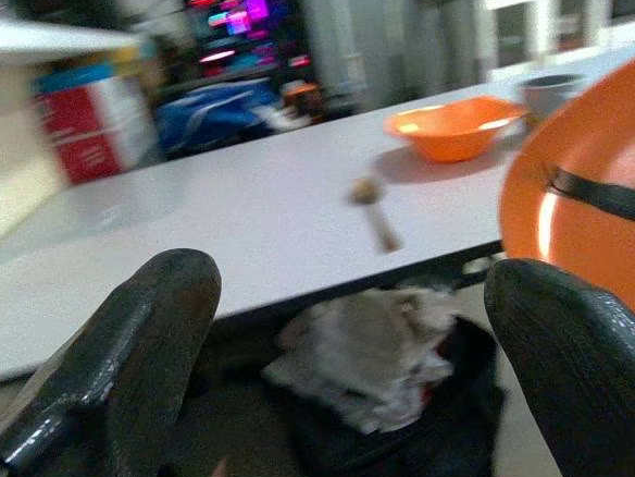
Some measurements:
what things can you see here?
table, orange bowls, brush-like tool, cup, box, cloth-like bundle
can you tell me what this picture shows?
a blurry view past two dark gripper fingers of a white table with an orange bowl and a small tool on it, another orange item close by on the right, and a black container of crumpled whitish material below.
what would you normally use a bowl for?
it's normally used for holding food or other small things.
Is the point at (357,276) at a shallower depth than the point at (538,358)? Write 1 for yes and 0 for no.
0
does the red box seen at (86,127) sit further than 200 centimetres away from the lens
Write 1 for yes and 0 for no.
0
